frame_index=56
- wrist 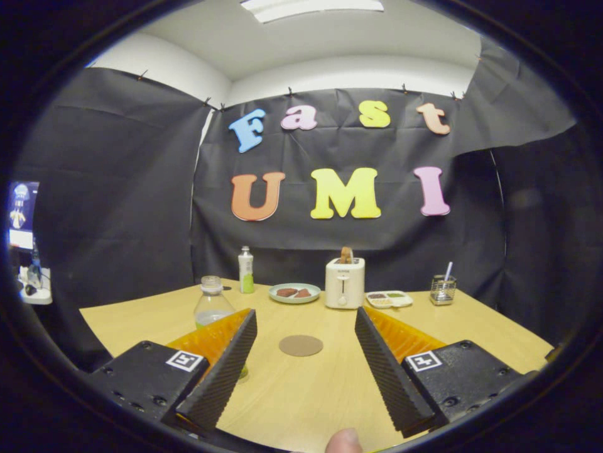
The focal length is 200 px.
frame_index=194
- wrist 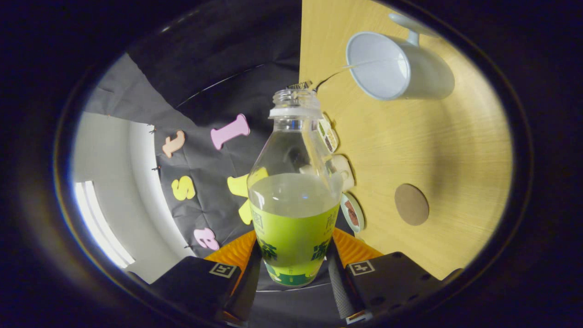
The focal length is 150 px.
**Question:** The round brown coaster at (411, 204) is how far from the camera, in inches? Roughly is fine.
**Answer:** approximately 10 inches

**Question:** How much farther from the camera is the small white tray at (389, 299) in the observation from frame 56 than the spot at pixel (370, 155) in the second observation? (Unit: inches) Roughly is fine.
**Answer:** 7 inches

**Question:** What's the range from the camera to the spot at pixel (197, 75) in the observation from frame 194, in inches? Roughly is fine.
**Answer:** approximately 25 inches

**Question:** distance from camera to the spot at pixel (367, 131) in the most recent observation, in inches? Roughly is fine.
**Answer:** approximately 15 inches

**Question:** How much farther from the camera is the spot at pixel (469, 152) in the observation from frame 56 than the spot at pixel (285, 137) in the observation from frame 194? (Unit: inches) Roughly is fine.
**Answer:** 24 inches

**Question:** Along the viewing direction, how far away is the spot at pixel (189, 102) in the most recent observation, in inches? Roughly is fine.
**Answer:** approximately 33 inches

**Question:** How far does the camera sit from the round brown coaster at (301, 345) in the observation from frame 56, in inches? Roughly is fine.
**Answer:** approximately 14 inches

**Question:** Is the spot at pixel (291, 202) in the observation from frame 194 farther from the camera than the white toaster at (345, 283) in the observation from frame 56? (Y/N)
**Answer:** N

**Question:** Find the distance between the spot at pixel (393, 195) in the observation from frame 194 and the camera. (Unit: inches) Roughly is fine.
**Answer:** approximately 14 inches

